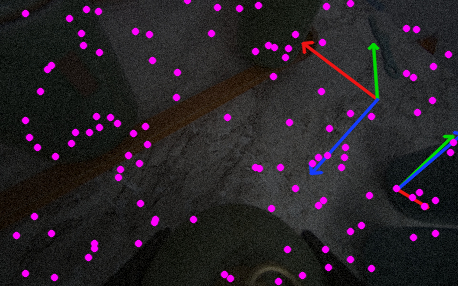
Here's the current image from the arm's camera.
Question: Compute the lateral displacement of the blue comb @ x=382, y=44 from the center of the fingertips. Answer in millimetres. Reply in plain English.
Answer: About 301 millimetres right, I think.

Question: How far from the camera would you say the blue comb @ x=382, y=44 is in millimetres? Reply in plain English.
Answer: 318 millimetres, roughly.

